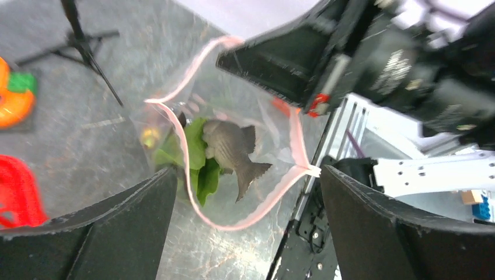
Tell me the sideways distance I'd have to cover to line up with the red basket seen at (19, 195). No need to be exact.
16cm to the left.
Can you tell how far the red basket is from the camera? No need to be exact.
18cm.
